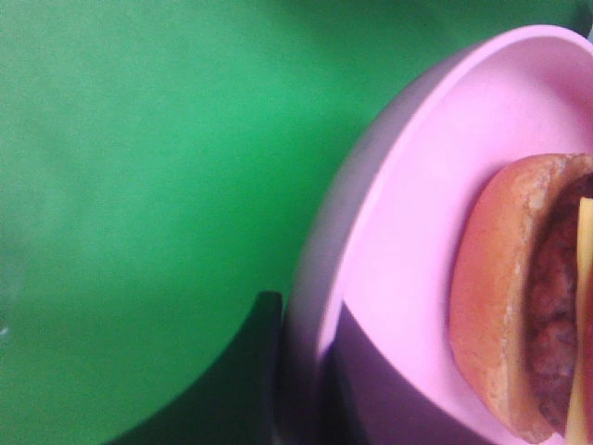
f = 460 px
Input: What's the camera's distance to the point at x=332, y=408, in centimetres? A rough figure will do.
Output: 8 centimetres.
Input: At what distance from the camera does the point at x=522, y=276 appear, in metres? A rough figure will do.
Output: 0.15 metres.
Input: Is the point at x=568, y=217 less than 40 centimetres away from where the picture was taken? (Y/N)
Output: Y.
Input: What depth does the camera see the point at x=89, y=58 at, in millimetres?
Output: 167 millimetres.
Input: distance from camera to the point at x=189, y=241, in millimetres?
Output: 202 millimetres.
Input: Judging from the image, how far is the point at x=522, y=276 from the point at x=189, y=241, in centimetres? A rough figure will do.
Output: 13 centimetres.
